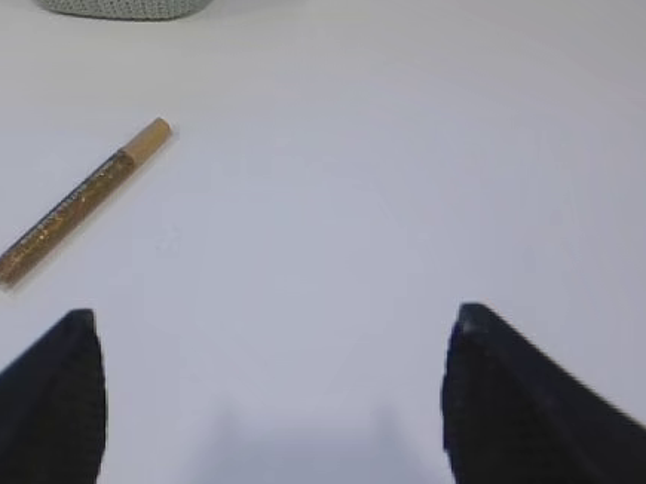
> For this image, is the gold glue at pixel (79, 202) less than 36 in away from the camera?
yes
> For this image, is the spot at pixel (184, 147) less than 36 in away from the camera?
yes
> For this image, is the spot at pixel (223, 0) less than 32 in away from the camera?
yes
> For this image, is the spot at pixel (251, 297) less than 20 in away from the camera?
yes
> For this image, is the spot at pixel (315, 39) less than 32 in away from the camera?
yes
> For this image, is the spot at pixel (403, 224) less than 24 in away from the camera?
yes
